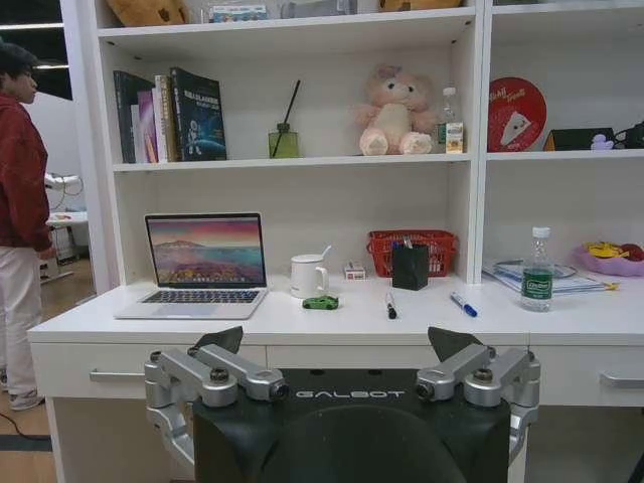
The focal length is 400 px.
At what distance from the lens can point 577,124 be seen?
1187 mm

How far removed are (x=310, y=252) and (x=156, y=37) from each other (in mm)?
757

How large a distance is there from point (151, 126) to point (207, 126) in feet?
0.527

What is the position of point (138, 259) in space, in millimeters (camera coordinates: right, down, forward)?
(-549, 42, 1205)

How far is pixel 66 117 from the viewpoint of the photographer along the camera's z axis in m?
5.185

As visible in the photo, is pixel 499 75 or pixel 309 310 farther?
pixel 499 75

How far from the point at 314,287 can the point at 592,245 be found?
833 mm

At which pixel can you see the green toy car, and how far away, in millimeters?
(321, 302), 889 millimeters

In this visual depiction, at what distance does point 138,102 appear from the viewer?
1.109 meters

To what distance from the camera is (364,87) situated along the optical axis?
1218mm

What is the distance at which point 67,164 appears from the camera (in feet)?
17.479

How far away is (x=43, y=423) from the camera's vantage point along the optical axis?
5.459ft

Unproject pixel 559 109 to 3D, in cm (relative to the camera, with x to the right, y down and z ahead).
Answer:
(73.9, -41.5, 118.3)

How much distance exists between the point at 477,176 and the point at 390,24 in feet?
1.456

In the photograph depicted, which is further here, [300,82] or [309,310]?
[300,82]

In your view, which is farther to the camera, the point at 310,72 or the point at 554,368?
the point at 310,72

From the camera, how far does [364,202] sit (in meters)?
1.280

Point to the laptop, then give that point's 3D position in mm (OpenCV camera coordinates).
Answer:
(201, 262), at (-300, 44, 1024)

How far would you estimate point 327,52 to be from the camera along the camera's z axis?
1.193 metres
